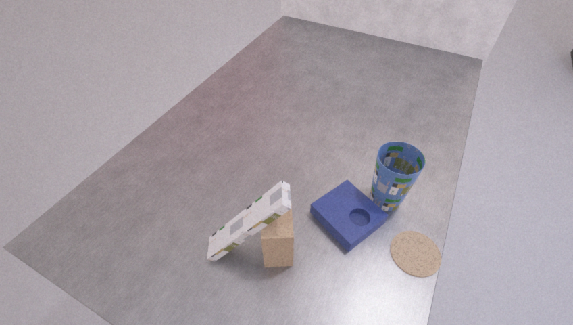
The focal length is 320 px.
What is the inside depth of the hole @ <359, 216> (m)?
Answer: 0.016
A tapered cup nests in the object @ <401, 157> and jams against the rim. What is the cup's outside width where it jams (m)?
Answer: 0.092
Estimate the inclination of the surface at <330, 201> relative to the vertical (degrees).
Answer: 90
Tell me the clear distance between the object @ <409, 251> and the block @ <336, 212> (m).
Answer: 0.035
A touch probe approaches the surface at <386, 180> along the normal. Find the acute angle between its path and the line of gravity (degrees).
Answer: 86
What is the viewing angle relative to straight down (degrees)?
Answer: 42
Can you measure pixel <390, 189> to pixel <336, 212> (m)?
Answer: 0.121
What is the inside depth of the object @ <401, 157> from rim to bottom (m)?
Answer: 0.137
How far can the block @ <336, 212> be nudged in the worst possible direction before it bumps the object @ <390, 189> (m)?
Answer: 0.014
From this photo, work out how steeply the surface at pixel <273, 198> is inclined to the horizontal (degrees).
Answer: 49
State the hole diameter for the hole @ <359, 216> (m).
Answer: 0.045
